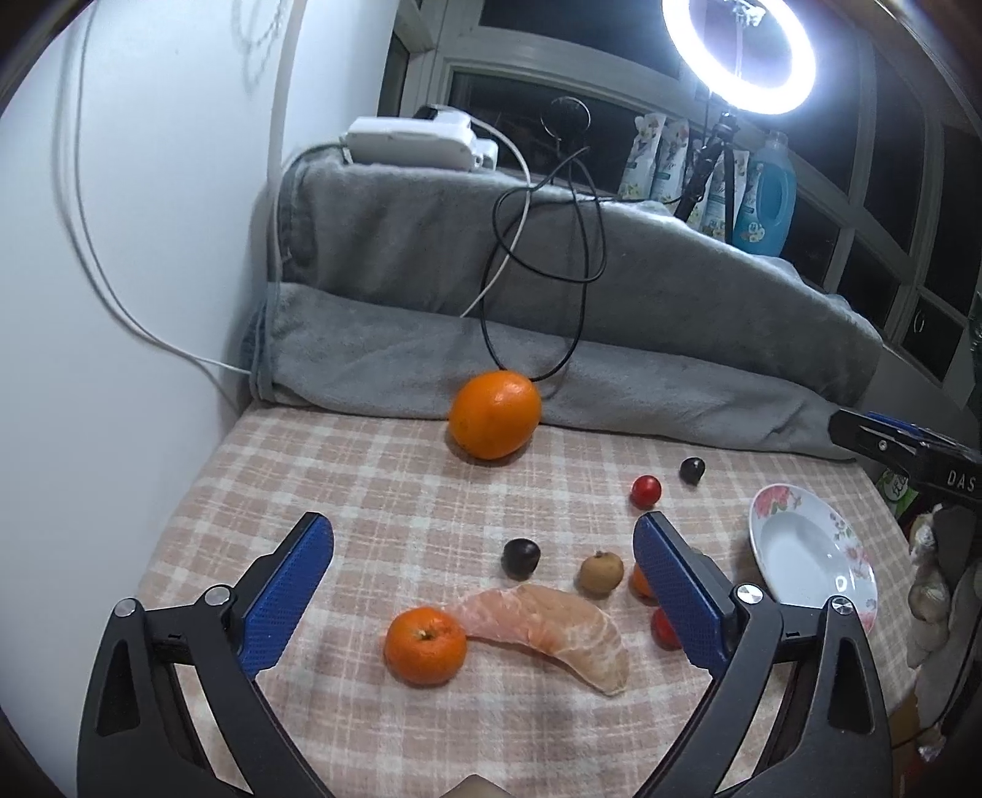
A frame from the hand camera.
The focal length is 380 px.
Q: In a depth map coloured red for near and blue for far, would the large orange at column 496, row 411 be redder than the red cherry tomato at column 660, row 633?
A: no
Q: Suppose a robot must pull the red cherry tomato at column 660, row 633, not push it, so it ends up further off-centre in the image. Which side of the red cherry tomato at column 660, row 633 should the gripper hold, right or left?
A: right
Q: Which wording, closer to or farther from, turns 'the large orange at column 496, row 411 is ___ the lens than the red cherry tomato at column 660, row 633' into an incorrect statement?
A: closer to
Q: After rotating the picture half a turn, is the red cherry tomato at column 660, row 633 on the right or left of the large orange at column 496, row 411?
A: left
